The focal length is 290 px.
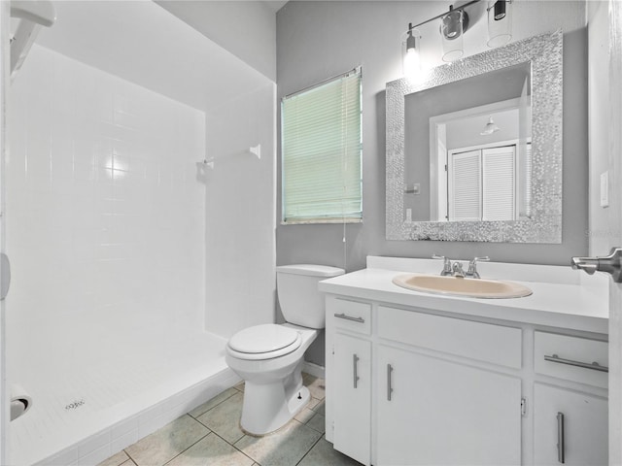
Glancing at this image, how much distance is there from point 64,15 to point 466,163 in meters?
2.16

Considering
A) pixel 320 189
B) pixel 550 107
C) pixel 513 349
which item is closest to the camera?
pixel 513 349

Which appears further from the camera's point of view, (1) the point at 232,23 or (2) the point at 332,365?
(1) the point at 232,23

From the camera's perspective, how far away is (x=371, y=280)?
130 centimetres

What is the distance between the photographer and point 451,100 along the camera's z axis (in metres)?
1.47

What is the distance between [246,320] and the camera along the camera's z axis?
7.40ft

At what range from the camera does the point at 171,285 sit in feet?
7.82

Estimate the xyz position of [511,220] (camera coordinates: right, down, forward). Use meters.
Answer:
(0.91, -0.06, 1.30)

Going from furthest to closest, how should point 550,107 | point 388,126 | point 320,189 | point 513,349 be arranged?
point 320,189, point 388,126, point 550,107, point 513,349

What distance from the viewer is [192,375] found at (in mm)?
1706

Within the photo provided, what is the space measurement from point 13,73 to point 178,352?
6.81ft

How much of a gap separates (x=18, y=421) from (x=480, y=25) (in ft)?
9.49

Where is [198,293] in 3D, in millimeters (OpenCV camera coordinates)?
(-1003, 543, 2557)

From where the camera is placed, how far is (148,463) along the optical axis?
1.24 meters

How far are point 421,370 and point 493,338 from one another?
10.4 inches

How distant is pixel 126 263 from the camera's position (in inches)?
83.2

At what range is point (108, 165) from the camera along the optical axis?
6.64 ft

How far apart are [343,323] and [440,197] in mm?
838

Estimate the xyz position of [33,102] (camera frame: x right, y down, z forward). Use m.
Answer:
(-1.64, -0.77, 1.70)

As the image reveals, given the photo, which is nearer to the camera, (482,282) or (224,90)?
(482,282)

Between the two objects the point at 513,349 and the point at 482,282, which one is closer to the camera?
the point at 513,349

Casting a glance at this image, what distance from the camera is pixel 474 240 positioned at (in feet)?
4.57

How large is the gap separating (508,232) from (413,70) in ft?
3.16
